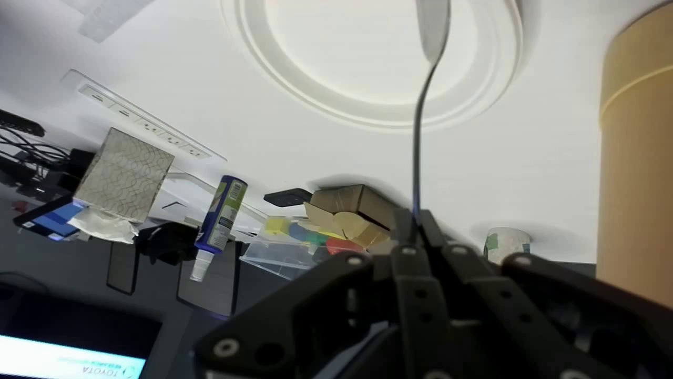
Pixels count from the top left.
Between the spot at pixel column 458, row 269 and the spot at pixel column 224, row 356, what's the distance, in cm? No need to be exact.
7 centimeters
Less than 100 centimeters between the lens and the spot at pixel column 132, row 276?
no
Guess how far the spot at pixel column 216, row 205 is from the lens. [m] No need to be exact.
0.69 meters
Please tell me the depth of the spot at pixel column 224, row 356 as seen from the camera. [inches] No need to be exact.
3 inches
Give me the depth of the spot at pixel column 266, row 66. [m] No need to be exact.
0.34 meters
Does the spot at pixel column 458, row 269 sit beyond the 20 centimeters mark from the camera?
no
